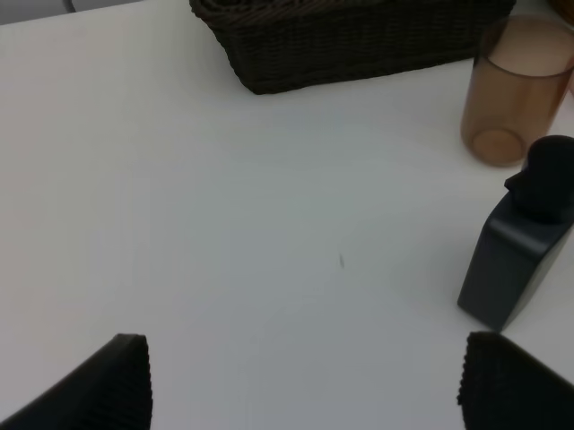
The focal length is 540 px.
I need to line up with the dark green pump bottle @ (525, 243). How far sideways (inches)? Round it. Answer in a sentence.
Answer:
The TCP must translate sideways to align with the dark green pump bottle @ (525, 243), by 5 in to the right.
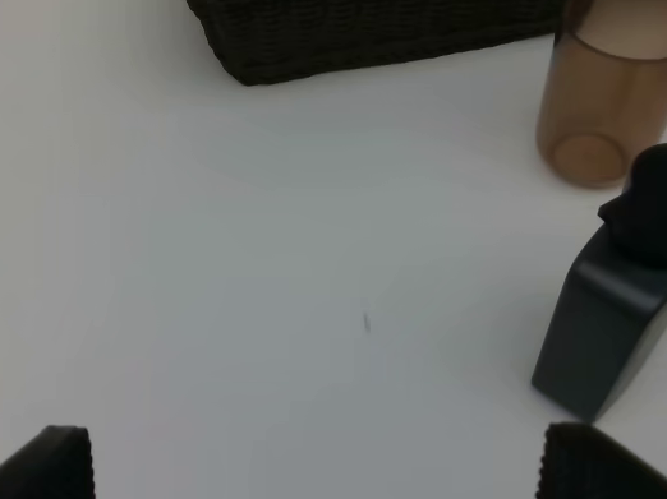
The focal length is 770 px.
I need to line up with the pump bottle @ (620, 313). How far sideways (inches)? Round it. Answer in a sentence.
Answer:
The TCP must translate sideways to align with the pump bottle @ (620, 313), by 5 in to the right.
